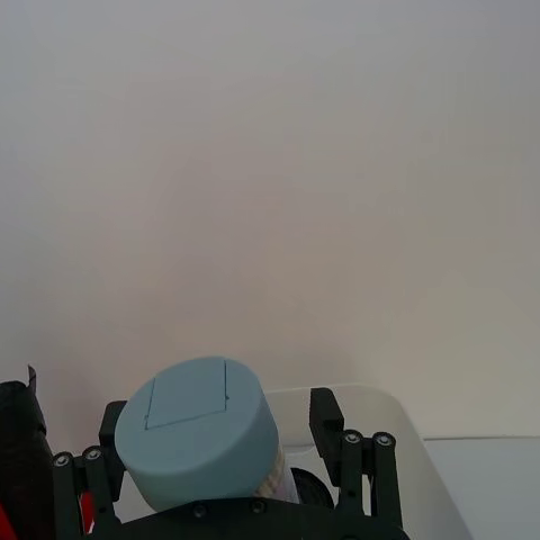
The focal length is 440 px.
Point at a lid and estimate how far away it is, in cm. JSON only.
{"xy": [201, 433], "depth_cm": 12.2}
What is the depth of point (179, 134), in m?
0.328
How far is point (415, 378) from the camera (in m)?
0.383
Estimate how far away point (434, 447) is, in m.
0.400
